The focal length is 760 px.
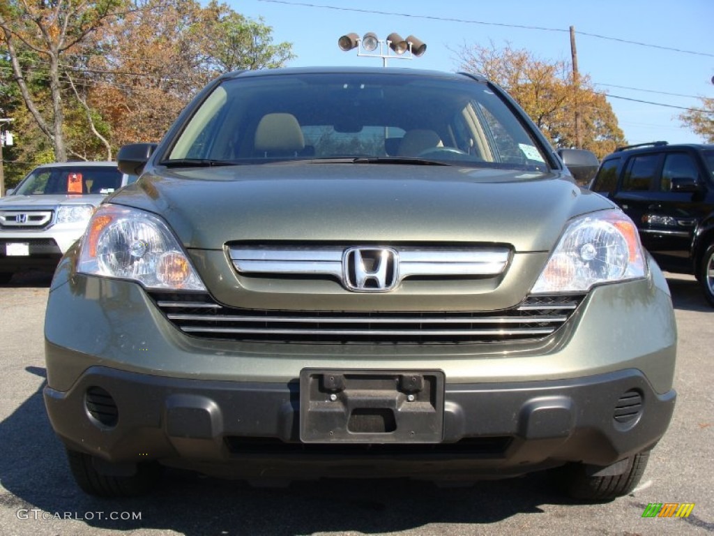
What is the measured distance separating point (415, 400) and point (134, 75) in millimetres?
33931

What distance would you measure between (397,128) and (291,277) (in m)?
1.48

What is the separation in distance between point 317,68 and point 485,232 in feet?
6.51

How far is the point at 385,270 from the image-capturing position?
2.22 m

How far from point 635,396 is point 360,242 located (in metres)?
0.96

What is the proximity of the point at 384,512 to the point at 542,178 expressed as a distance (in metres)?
1.38

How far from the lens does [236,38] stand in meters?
39.8

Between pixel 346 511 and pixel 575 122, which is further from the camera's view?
pixel 575 122

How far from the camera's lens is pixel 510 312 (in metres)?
2.29

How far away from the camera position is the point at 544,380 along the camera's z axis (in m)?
2.17

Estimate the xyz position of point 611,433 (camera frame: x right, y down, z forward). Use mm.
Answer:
(757, 492, 2270)

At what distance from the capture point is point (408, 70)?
13.2 feet

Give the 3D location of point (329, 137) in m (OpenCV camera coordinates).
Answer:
(-0.12, -0.57, 3.38)

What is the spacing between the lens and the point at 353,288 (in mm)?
2215

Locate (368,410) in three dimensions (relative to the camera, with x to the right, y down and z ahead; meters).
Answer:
(0.03, 0.40, 2.13)

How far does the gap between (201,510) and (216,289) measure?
1.01m

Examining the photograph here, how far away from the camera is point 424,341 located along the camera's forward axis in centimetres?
225

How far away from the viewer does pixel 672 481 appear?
3160mm

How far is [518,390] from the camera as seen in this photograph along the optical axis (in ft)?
7.00

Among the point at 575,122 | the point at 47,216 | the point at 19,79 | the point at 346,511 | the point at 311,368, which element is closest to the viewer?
the point at 311,368

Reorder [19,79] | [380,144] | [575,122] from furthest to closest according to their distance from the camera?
1. [575,122]
2. [19,79]
3. [380,144]

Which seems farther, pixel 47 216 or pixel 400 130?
pixel 47 216

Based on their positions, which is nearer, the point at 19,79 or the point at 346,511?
the point at 346,511
